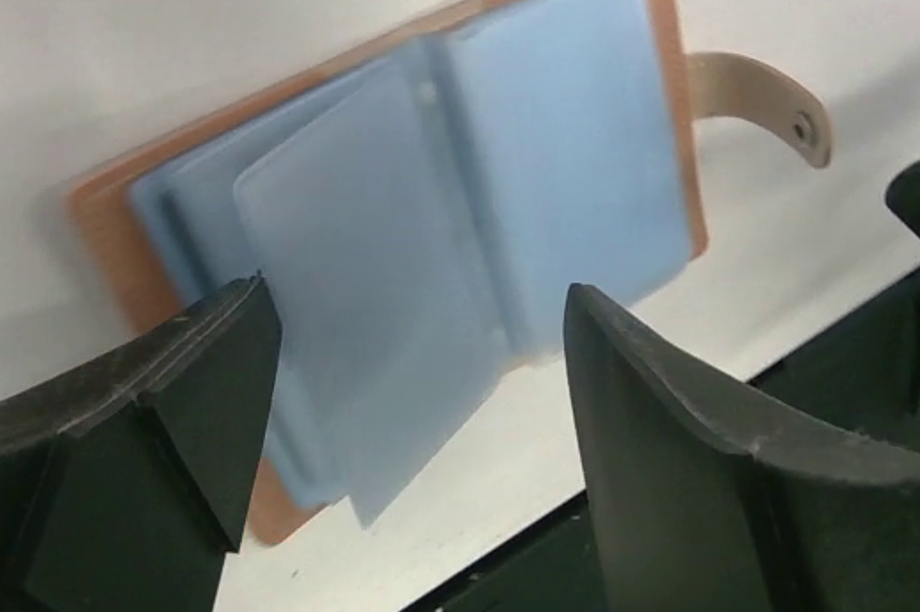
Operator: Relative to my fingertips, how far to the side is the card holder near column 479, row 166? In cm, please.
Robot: right by 1.3 centimetres
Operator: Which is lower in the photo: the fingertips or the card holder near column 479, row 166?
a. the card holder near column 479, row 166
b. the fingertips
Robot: b
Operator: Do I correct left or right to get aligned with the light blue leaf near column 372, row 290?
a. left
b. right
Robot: a
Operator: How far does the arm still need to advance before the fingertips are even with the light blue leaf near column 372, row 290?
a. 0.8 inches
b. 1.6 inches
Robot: a
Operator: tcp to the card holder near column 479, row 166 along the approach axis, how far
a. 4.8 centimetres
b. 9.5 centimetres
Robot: a
